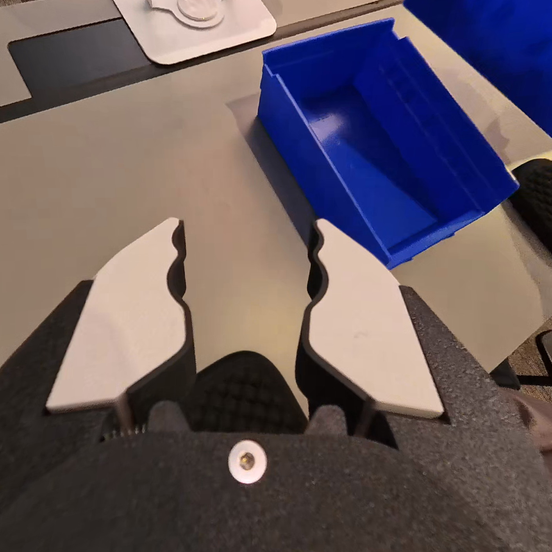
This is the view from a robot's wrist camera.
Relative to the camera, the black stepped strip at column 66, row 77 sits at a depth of fifteen inches.
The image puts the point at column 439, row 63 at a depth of twenty-two inches.
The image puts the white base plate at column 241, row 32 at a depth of eighteen inches.
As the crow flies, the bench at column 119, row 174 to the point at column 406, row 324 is fifteen inches.
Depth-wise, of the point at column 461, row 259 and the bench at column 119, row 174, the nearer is the bench at column 119, row 174.
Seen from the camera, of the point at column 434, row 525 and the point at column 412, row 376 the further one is the point at column 412, row 376.
